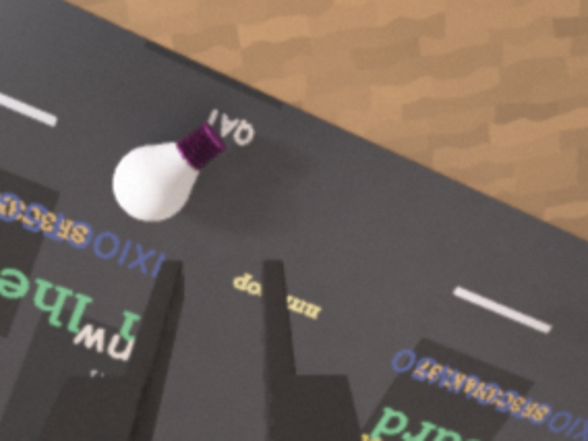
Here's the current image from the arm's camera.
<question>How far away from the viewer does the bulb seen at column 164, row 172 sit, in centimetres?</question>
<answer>The camera is 21.4 cm from the bulb seen at column 164, row 172.</answer>
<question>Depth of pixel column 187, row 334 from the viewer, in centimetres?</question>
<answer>Close to 28.3 cm.</answer>
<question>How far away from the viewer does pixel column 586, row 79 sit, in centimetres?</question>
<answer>Depth: 25.0 cm.</answer>
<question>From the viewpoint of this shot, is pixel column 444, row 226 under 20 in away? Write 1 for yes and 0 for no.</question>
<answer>1</answer>
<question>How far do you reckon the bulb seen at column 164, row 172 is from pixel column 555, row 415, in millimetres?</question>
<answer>I get 280 mm.</answer>
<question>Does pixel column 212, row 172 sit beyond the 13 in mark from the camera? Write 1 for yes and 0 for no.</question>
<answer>0</answer>
